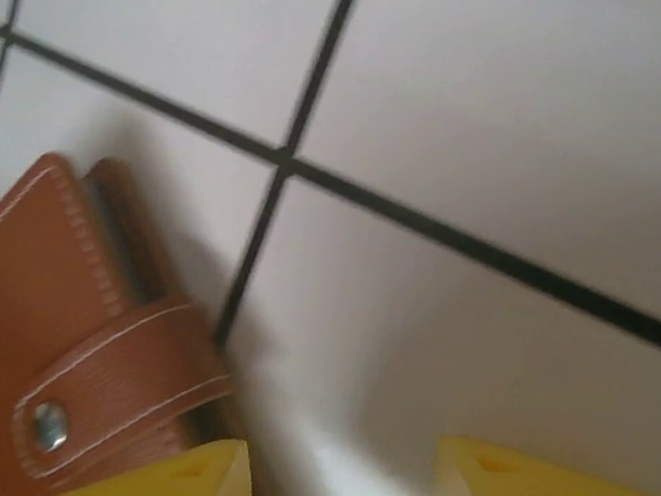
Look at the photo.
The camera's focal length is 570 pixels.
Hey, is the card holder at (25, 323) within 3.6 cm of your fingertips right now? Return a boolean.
false
